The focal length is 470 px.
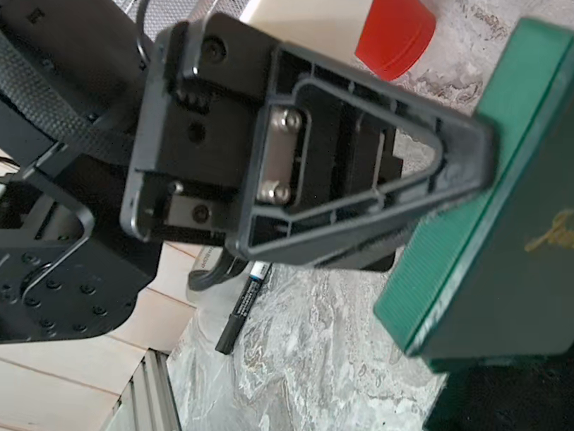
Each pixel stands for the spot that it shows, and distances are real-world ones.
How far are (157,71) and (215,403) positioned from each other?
428mm

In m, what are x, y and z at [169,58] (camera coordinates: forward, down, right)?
(0.154, -0.045, -0.033)

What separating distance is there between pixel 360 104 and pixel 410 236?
0.122ft

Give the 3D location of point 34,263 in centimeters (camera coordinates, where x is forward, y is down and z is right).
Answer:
(23.7, 1.8, -10.4)

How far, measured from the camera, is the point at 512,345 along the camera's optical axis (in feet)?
0.427

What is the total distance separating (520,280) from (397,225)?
0.036 m

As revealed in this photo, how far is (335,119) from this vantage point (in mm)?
148

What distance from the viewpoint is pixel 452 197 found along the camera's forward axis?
0.108 m

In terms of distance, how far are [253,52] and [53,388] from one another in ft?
2.309

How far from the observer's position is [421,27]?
48.9cm

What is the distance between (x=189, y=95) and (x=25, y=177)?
0.101 meters

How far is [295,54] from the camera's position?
144 mm

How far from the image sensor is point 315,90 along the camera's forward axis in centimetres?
14.5

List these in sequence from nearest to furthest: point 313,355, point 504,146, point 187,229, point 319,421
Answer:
point 504,146 → point 187,229 → point 319,421 → point 313,355

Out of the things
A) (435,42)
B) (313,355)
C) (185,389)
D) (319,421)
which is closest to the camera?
(319,421)

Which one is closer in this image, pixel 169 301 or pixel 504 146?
pixel 504 146

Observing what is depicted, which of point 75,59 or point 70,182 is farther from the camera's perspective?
point 70,182

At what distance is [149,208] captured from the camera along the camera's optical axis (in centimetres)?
15.4

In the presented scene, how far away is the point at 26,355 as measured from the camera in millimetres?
709

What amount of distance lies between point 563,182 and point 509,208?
0.055 ft

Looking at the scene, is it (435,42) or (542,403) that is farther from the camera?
(435,42)

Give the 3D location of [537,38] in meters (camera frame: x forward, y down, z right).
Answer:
(0.096, -0.038, 0.056)

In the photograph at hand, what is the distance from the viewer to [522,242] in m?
0.110
